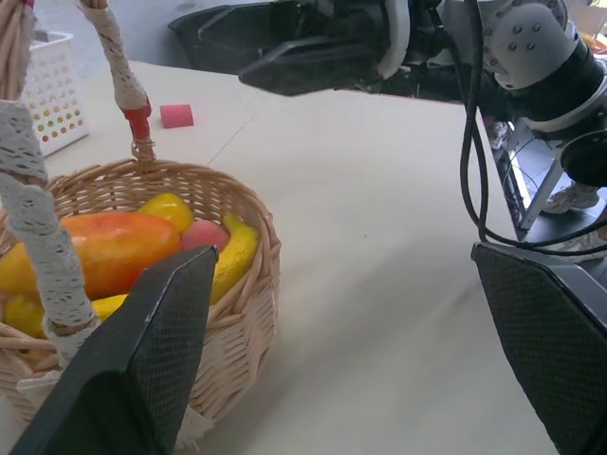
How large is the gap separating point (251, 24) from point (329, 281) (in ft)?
0.73

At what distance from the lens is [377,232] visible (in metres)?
0.40

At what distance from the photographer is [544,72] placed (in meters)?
0.25

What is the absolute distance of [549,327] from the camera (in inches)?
2.75

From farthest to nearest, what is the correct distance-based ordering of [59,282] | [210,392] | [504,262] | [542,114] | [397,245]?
[397,245]
[542,114]
[210,392]
[59,282]
[504,262]

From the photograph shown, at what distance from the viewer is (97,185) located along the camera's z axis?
0.29 meters

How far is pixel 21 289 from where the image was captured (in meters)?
0.21

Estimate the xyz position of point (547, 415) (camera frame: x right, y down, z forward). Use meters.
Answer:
(0.046, 0.036, 0.070)

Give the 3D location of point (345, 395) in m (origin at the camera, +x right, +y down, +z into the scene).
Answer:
(0.030, 0.117, 0.261)

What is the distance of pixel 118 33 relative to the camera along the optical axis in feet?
0.69

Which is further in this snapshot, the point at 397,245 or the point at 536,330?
the point at 397,245

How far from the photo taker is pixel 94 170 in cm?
28.9

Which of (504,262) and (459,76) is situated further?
(459,76)

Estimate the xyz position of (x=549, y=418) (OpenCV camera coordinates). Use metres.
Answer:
(0.046, 0.036, 0.070)

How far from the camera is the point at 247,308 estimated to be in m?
0.19

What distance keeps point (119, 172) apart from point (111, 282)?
105 mm

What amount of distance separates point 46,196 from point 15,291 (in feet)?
0.47

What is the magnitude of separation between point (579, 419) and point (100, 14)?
9.87 inches

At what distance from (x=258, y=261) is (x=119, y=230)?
0.11 meters

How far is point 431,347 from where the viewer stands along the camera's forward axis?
11.66 inches

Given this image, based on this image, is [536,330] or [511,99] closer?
[536,330]

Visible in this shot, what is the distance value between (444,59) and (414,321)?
8.01 inches

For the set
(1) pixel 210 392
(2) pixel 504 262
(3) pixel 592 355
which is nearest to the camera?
(3) pixel 592 355
